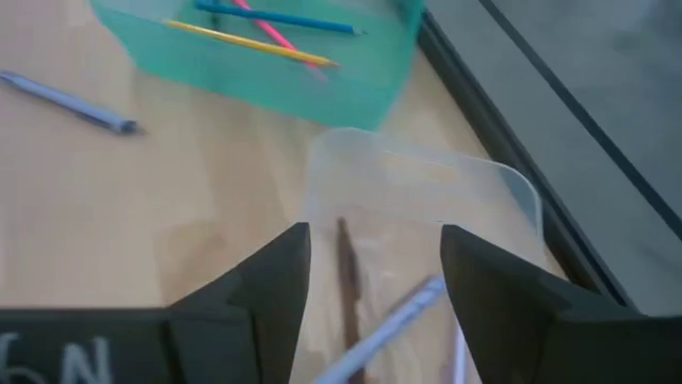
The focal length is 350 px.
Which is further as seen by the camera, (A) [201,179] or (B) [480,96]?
(B) [480,96]

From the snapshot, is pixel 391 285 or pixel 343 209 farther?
pixel 343 209

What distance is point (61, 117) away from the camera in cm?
29.0

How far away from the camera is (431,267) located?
0.870ft

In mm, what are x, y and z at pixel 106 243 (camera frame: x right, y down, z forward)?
(-168, 38, 246)

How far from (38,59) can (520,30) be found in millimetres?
2091

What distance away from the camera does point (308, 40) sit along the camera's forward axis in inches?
14.56

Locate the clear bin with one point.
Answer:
(427, 203)

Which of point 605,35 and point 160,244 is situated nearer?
point 160,244

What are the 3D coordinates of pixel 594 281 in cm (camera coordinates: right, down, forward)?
(19.0, 6.8, 25.8)

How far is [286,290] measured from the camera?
0.271ft

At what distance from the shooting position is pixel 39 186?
0.260 m

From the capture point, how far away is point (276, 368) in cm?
8.0

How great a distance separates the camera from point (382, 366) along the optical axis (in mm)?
227

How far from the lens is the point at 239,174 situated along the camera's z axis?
0.285m

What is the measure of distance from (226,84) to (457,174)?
21.2 centimetres

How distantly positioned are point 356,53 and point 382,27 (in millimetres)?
55

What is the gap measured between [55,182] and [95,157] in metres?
0.032
